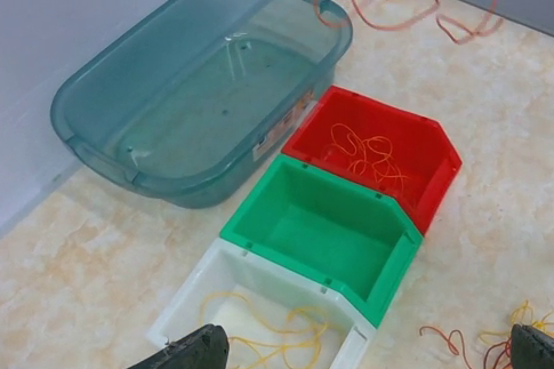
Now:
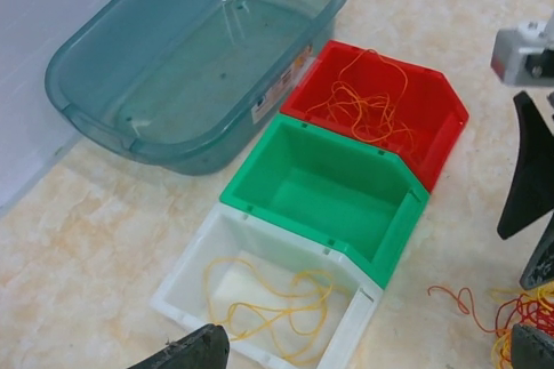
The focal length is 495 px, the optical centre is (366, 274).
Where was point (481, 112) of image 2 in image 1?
[473, 159]
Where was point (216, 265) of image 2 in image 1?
[212, 299]
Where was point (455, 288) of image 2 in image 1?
[446, 329]
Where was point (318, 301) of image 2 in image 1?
[312, 337]
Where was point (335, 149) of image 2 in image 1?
[334, 190]
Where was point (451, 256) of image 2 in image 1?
[442, 297]
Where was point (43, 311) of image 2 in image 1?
[34, 338]
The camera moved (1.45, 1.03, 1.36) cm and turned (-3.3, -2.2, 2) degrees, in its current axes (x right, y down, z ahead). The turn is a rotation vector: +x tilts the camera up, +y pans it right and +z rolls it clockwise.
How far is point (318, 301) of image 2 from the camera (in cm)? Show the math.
In image 1: (312, 337)
Lens distortion: small
Without the rotation = (312, 337) rotated by (3.3, 2.2, -2) degrees = (333, 310)
Disparity in x = 333 - 318 = 15 px
Pixels from centre = 333 - 366 = -33 px
Depth = (focal length * move right - pixels from centre * move ahead) / disparity = (495 * 1.45 - (-33) * 1.36) / 15 = (717.75 - (-44.88)) / 15 = 762.63 / 15 = 50.8 cm
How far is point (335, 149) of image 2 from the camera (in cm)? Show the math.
In image 1: (334, 190)
Lens distortion: small
Without the rotation = (334, 190) rotated by (3.3, 2.2, -2) degrees = (349, 161)
Disparity in x = 349 - 335 = 14 px
Pixels from centre = 349 - 366 = -17 px
Depth = (focal length * move right - pixels from centre * move ahead) / disparity = (495 * 1.45 - (-17) * 1.36) / 14 = (717.75 - (-23.12)) / 14 = 740.87 / 14 = 52.9 cm
